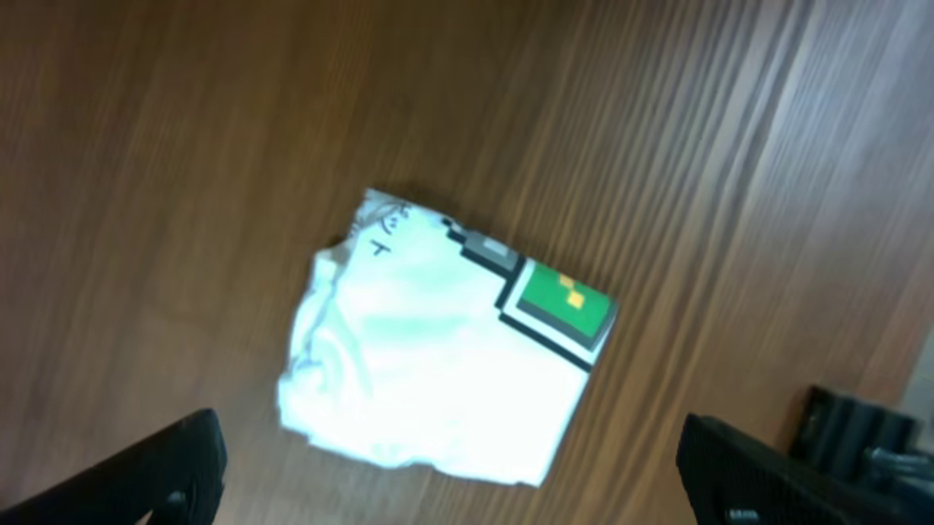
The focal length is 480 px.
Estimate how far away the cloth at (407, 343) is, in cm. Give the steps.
Physical size ~ 18.0 cm
Endpoints: (303, 297), (570, 415)
Size in the image = sqrt((570 - 303)**2 + (415 - 297)**2) = 292 px
Distance from the camera = focal length * physical size / size in the image = 480 * 18.0 / 292 = 29.6 cm
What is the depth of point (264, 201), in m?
0.313
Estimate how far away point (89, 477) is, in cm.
6.4
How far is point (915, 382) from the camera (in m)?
0.315
